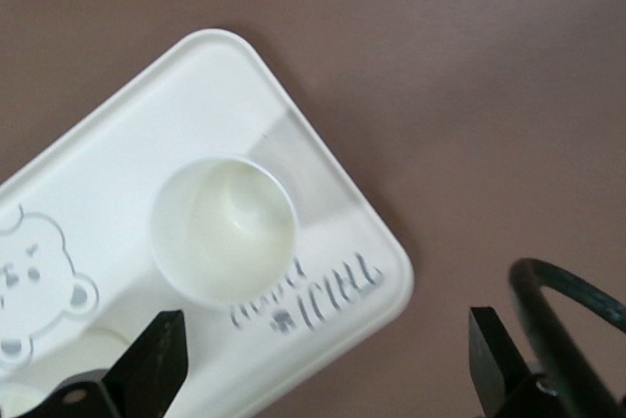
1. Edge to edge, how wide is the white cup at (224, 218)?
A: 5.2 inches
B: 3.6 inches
B
